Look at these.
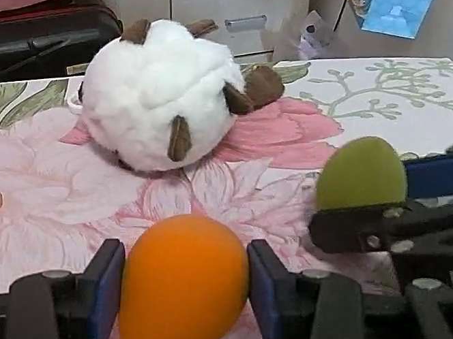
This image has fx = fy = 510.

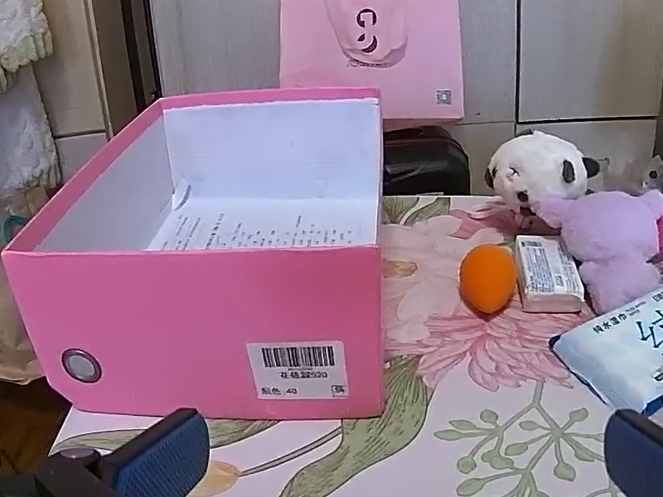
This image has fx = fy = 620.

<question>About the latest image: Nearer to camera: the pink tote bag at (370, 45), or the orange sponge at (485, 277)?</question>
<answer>Should be the orange sponge.</answer>
